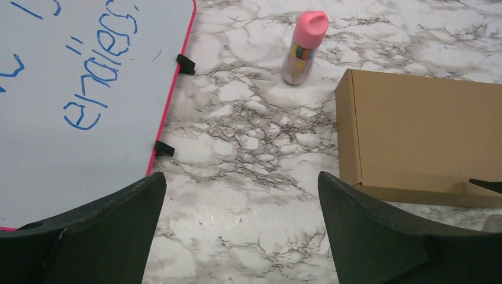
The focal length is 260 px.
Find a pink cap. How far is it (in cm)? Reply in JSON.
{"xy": [311, 29], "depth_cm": 33.2}
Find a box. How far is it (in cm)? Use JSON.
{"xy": [419, 123], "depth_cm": 36.1}
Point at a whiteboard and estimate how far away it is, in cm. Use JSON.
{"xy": [89, 50], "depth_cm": 30.9}
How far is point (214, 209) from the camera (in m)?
0.362
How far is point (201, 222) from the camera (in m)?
0.354
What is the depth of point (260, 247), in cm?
34.7
